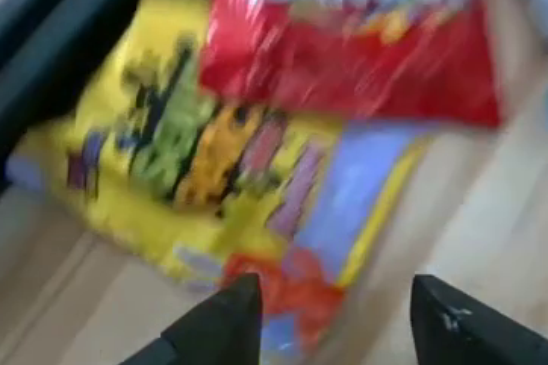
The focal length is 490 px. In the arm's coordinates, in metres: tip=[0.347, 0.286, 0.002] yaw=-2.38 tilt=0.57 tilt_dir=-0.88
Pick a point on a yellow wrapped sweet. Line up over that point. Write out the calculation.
Yellow wrapped sweet: at (205, 165)
Where the gripper would land: (337, 302)
Offset right in the picture ≈ -0.031 m
Offset up in the picture ≈ 0.030 m
Picture right, in the arm's axes = (cos(yaw), sin(yaw)) = (cos(-2.38), sin(-2.38)) = (-0.724, -0.690)
Picture up, in the arm's axes = (-sin(yaw), cos(yaw)) = (0.690, -0.724)
Move = offset right × picture right + offset up × picture up = -0.031 × (-0.724, -0.690) + 0.030 × (0.690, -0.724) = (0.043, 0.000) m
New position = tip + move = (0.347, 0.286) + (0.043, 0.000) = (0.390, 0.286) m
Length of the move = √(0.043² + 0.000²) = 0.043 m
Lined up to begin with (within 0.02 m)? 0.043 ≥ 0.02, so no
